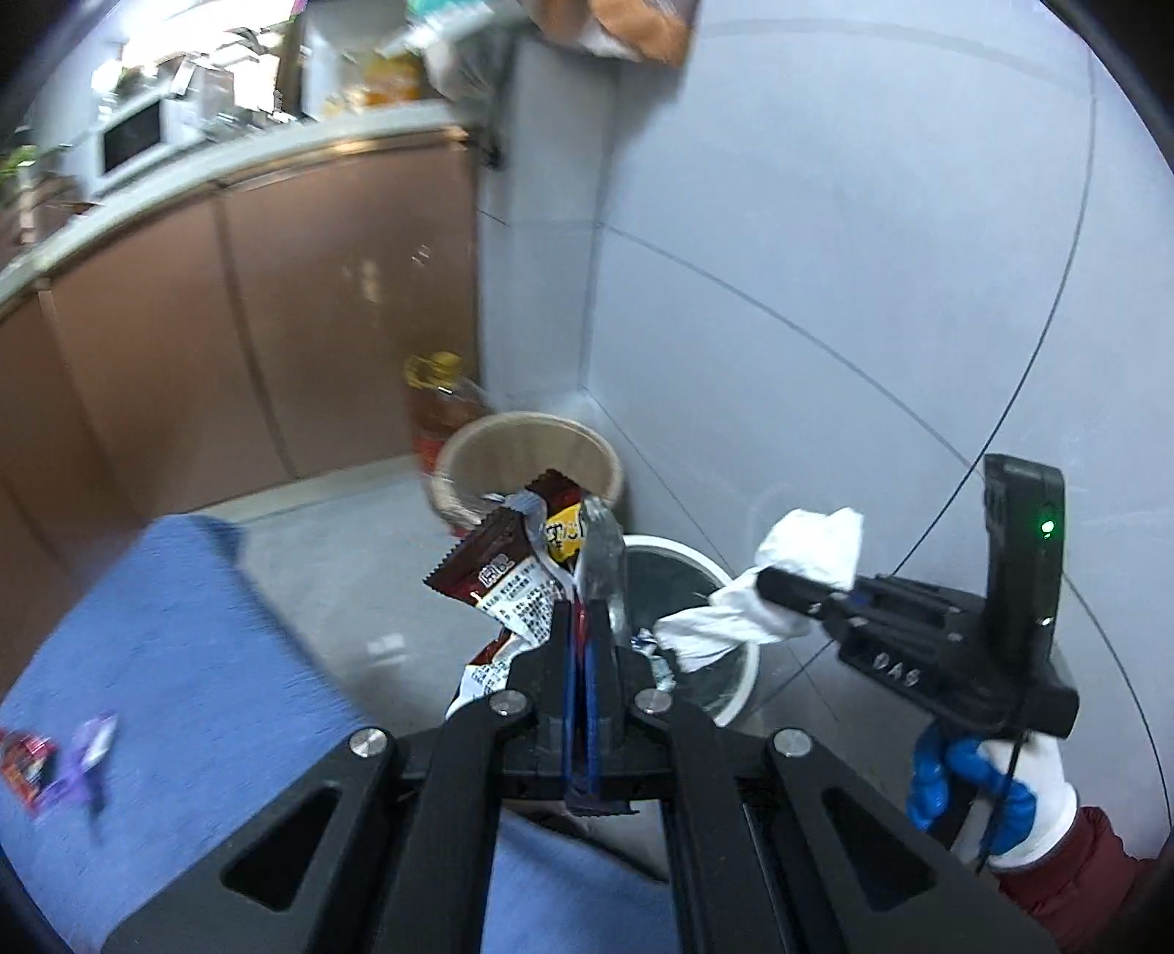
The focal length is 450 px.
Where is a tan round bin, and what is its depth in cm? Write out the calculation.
Pixel: (499, 452)
Edge pixels: (432, 479), (614, 451)
Span in the image = √((614 - 432)² + (479 - 451)²) = 184 px
Real span ≈ 28.3 cm
Distance = focal length × real span / span in the image = 450 × 28.3 / 184 = 69.2 cm
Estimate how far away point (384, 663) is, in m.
0.68
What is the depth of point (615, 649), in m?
0.10
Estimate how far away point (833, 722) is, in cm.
39.7
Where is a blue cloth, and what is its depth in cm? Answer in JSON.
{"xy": [242, 710], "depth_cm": 19.8}
